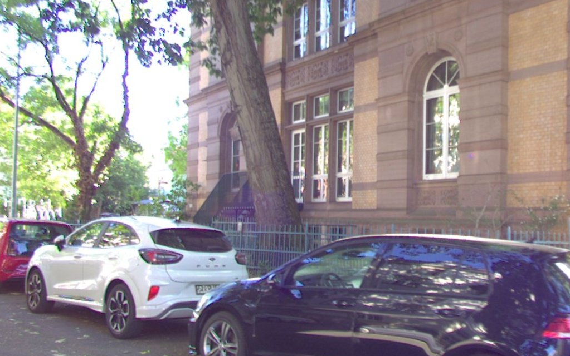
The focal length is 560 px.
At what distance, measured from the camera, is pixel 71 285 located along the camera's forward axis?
8.20 metres

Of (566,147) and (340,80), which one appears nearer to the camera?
(566,147)

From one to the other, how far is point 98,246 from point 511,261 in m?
5.78

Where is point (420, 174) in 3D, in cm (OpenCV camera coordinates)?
(355, -9, 1413)

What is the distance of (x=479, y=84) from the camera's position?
40.2 feet

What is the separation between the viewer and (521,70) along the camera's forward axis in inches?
460

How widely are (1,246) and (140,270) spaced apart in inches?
223

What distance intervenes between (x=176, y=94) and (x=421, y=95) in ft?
80.9

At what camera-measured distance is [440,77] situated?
548 inches

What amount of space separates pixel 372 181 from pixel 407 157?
1728mm

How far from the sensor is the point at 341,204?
16880 millimetres

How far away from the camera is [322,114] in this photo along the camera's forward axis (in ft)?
60.2

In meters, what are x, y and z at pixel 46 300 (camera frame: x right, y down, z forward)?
(-3.60, 1.83, 8.89)

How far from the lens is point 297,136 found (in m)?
20.0

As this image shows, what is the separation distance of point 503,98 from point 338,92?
668 cm

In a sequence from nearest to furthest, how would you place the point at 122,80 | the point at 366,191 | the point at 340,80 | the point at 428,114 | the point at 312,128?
the point at 428,114
the point at 366,191
the point at 340,80
the point at 312,128
the point at 122,80

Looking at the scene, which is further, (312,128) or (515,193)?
(312,128)

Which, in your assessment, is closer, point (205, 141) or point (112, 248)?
point (112, 248)

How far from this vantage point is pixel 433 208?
13384mm

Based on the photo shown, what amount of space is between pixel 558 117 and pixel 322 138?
851 centimetres

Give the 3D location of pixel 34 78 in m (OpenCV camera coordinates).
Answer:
(-10.80, -4.22, 25.91)

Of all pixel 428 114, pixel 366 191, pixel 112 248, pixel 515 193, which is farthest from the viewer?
pixel 366 191

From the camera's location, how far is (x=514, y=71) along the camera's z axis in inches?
465
